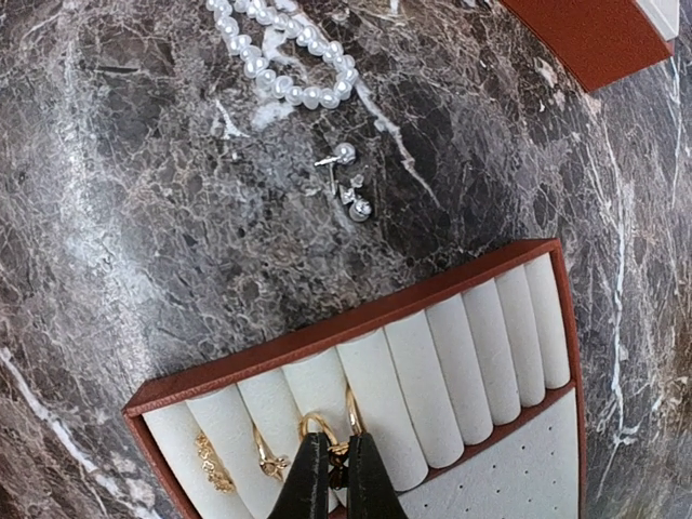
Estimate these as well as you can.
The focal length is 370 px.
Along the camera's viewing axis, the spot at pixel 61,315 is 10.4cm out.
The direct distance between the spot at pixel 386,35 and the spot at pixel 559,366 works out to 14.7cm.
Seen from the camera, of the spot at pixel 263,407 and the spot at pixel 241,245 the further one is the spot at pixel 241,245.
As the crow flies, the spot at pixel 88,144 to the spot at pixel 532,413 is 18.9cm.
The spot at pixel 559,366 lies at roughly 12.2cm from the camera.
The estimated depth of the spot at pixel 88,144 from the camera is 10.6cm.
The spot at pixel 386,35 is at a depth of 12.8cm.
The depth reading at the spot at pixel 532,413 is 11.8cm.
